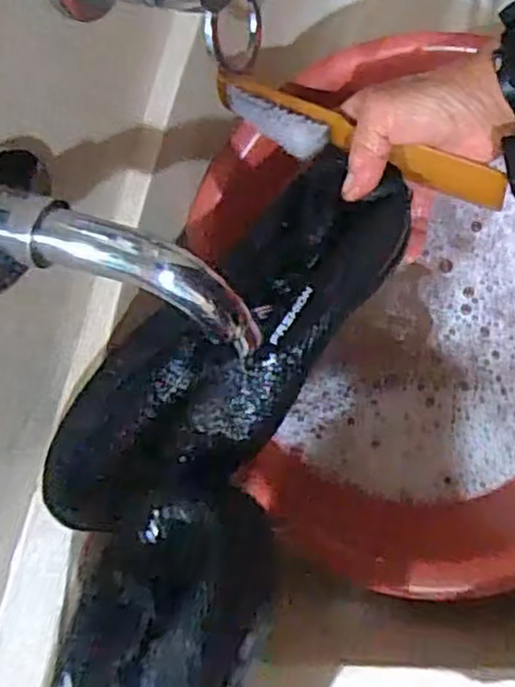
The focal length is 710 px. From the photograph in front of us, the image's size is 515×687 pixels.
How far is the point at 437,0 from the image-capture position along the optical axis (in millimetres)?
572

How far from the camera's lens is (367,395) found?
1.790 feet

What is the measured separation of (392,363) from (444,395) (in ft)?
0.149

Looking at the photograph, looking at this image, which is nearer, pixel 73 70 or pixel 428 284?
pixel 73 70

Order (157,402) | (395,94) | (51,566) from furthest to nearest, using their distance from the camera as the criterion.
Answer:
(51,566), (157,402), (395,94)

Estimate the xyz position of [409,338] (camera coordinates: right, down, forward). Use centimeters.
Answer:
(11.6, -0.6, 53.8)

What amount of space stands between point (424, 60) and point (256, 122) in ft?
0.405

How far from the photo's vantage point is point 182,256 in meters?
0.346

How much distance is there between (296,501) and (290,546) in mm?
34

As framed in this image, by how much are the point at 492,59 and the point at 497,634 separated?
344 mm

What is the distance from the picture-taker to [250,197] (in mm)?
522

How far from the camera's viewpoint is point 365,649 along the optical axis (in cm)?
46.4

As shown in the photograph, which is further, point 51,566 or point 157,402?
point 51,566

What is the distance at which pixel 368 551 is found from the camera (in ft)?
1.632

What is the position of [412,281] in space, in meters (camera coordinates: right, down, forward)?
(0.120, -0.049, 0.534)

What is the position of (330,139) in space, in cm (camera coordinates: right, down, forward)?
(4.8, -13.5, 45.1)

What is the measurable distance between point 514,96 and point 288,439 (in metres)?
0.300

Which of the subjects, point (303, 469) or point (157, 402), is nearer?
point (157, 402)

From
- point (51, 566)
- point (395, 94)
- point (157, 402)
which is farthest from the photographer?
point (51, 566)

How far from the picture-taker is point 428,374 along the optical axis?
1.763ft

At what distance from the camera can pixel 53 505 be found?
1.491ft

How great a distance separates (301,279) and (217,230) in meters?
0.111

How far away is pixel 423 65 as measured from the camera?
45.4cm
